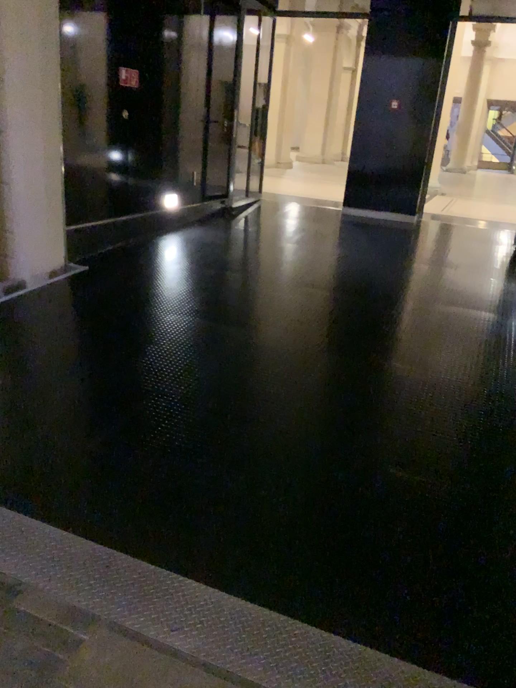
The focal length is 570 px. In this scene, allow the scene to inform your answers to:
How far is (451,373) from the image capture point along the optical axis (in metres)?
3.54

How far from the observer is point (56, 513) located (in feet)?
7.27

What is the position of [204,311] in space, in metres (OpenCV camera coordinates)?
(-0.40, -0.19, 4.30)

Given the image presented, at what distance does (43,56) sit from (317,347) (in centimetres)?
311

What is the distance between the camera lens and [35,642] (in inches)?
67.2

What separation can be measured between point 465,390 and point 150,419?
1.83m

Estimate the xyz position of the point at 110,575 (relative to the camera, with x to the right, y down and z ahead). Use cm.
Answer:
(-50, 82, 196)

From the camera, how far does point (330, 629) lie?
5.94 ft

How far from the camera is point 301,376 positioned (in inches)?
135

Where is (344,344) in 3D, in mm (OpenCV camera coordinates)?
(591, 51, 3885)

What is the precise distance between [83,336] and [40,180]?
179 cm

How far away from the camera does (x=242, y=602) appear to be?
6.20 ft

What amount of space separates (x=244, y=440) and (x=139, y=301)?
2007 millimetres

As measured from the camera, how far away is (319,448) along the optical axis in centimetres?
276

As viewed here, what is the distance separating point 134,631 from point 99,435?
1128mm

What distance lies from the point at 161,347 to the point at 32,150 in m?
2.26

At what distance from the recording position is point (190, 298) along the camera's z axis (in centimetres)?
453

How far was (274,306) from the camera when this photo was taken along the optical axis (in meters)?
4.45
